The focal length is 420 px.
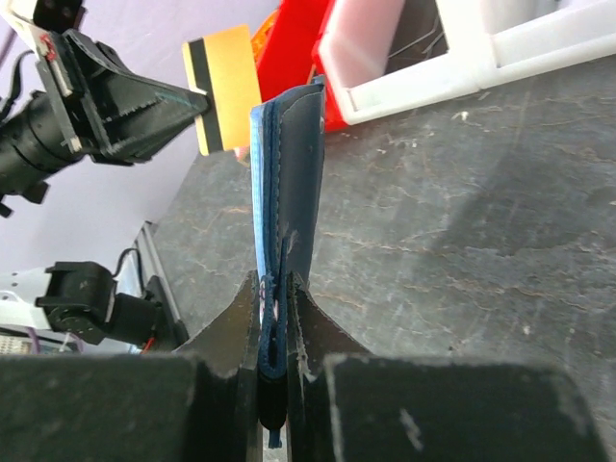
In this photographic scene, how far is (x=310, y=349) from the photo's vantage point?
8.0 cm

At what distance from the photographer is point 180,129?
315mm

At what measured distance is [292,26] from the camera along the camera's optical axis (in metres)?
0.459

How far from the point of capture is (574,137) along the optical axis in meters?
0.242

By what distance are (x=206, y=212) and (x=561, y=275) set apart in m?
0.476

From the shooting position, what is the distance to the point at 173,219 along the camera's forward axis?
2.290ft

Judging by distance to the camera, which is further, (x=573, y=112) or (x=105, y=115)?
(x=105, y=115)

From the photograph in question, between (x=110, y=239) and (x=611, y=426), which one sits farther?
(x=110, y=239)

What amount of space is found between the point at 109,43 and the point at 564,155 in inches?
27.52

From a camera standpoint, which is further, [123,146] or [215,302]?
[215,302]

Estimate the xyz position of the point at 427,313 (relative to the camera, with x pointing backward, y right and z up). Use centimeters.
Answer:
(-26.7, 7.5, -5.2)

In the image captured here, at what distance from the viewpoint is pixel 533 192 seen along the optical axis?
246mm

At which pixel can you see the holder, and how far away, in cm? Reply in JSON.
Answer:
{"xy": [289, 183], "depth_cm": 12.0}

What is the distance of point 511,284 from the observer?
23.6 cm

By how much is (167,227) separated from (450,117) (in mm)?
530

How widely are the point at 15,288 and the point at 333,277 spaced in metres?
0.380

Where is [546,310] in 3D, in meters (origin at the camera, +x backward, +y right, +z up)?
(-0.218, 0.120, -0.040)

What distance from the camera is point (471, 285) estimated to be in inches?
9.97
